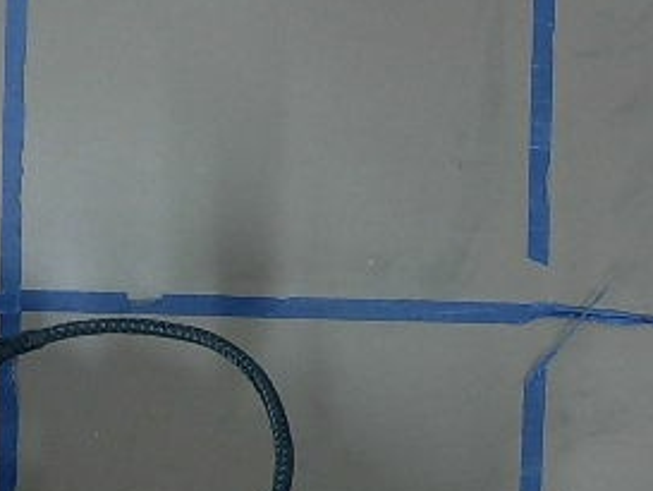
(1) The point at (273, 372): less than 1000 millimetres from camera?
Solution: Yes.
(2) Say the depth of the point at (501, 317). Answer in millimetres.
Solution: 505 millimetres or so.
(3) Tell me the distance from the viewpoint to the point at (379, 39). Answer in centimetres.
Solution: It's about 50.5 centimetres away.
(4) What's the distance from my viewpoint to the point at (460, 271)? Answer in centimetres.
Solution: The depth is 50.6 centimetres.
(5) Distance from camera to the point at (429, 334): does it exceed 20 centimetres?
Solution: Yes.
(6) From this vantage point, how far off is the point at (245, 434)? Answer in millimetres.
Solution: The camera is 523 millimetres from the point at (245, 434).
